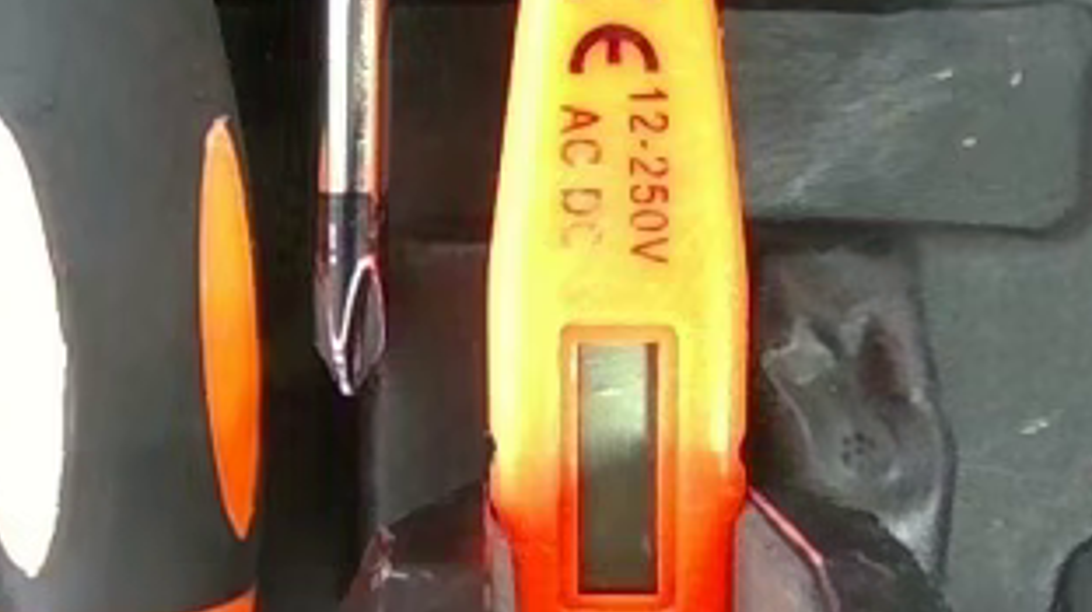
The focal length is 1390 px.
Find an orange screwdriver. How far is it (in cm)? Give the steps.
Position in the image: (593, 312)
Endpoints: (488, 347), (750, 347)
Apparent size = 750 - 488 = 262 px
Actual size: about 1.7 cm
Depth = focal length * actual size / apparent size = 1390 * 1.7 / 262 = 9.0 cm
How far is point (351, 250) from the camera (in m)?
0.100
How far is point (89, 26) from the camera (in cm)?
9.3
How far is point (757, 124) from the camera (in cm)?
11.1
